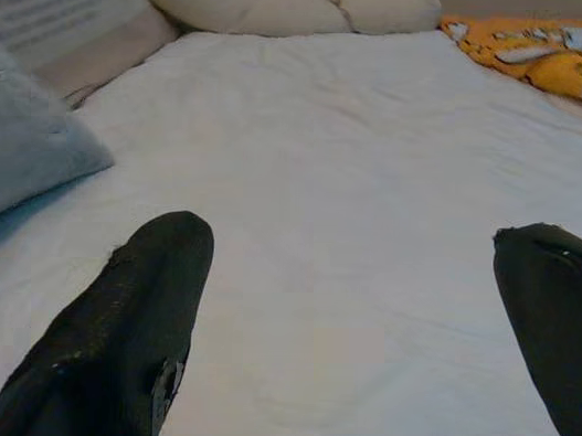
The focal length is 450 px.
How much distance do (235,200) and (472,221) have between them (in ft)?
0.835

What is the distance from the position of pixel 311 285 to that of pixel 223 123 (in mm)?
375

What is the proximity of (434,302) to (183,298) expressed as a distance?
0.322m

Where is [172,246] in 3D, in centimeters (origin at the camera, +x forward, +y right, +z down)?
(8.2, -2.1, 0.5)

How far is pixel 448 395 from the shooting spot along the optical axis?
0.303 metres

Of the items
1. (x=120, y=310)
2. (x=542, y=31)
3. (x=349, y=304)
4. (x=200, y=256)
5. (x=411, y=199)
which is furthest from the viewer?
(x=542, y=31)

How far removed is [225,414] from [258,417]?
2.2 cm

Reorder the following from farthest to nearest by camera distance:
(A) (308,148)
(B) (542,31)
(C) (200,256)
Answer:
1. (B) (542,31)
2. (A) (308,148)
3. (C) (200,256)

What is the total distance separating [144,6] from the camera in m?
1.075

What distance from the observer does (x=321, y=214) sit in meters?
0.479

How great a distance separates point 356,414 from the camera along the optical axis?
0.297 meters

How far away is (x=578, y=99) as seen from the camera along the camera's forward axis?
733 millimetres

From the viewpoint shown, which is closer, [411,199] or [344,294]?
[344,294]

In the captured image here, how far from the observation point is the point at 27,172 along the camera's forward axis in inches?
18.35

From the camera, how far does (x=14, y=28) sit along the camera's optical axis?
709 mm

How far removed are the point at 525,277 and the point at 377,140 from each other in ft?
1.833

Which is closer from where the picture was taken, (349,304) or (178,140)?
(349,304)

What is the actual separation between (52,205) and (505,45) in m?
0.947

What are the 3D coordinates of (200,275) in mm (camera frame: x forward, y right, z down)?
(97, -19, 12)

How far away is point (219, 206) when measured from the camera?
1.627ft

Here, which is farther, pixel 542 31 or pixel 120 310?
pixel 542 31

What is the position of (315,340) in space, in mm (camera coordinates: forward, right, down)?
(344, 18, 93)

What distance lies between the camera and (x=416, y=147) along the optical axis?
0.604m
